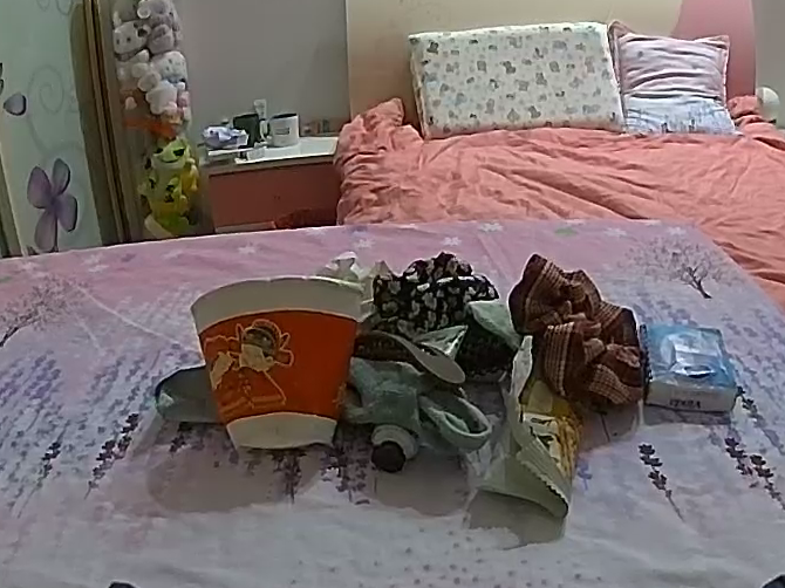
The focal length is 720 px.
Can you estimate how wide the brown striped cloth actually is, in inches? Roughly is fine. Say it as you would aloud. -> four inches
Depth estimate for the brown striped cloth, please. (in inches) Roughly is fine. Say it as you would aloud. -> fifteen inches
